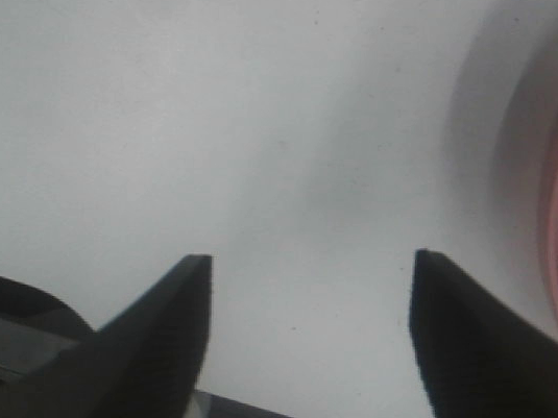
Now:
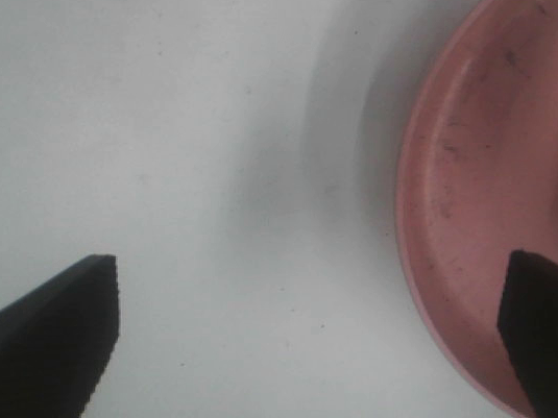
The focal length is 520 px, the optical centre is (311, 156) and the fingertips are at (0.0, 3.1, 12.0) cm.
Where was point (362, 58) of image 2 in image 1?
[519, 46]
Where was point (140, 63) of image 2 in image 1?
[296, 30]
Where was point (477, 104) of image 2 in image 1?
out of view
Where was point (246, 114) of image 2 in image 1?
[393, 91]
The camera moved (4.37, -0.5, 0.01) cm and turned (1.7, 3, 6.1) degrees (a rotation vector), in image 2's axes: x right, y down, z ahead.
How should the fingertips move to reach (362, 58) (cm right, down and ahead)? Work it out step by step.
Same point in image 1: (519, 46)
Lens distortion: small
Corrected for the turn = (519, 46) rotated by (-1.7, -3, -6.1) degrees = (475, 44)
Disparity in x = 475 − 362 = 113 px
Pixels from centre = 475 − 311 = 164 px
Depth = (focal length × move right − pixels from centre × move ahead) / disparity = (520 × 4.37 − 164 × 0.01) / 113 = (2272.4 − 1.64) / 113 = 2270.76 / 113 = 20.1 cm
Right of the camera = (x − centre x) × depth / focal length = (362 − 311) × 20.1 / 520 = 2.0 cm
Down from the camera = (y − centre y) × depth / focal length = (58 − 156) × 20.1 / 520 = -3.8 cm
From the fingertips = (right, down, depth) − fingertips = (2.0, -3.8, 20.1) − (0.0, 3.1, 12.0) = (2.0, -6.9, 8.1) cm
Between the fingers? no
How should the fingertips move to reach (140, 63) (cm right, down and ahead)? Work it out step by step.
Same point in image 1: (296, 30)
Lens distortion: small
Corrected for the turn = (296, 30) rotated by (-1.7, -3, -6.1) degrees = (256, 50)
Disparity in x = 256 − 140 = 116 px
Pixels from centre = 256 − 311 = -55 px
Depth = (focal length × move right − pixels from centre × move ahead) / disparity = (520 × 4.37 − (-55) × 0.01) / 116 = (2272.4 − (-0.55)) / 116 = 2272.95 / 116 = 19.6 cm
Right of the camera = (x − centre x) × depth / focal length = (140 − 311) × 19.6 / 520 = -6.4 cm
Down from the camera = (y − centre y) × depth / focal length = (63 − 156) × 19.6 / 520 = -3.5 cm
From the fingertips = (right, down, depth) − fingertips = (-6.4, -3.5, 19.6) − (0.0, 3.1, 12.0) = (-6.4, -6.6, 7.6) cm
Between the fingers? no
